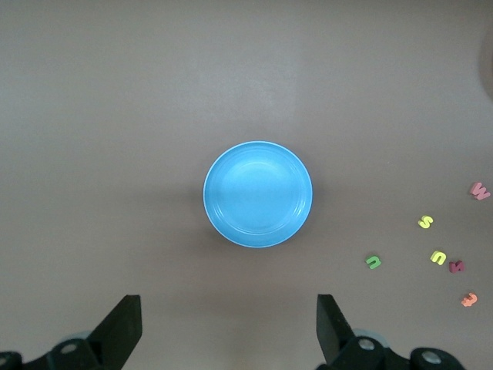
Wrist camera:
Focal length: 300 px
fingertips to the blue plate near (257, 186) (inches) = 16
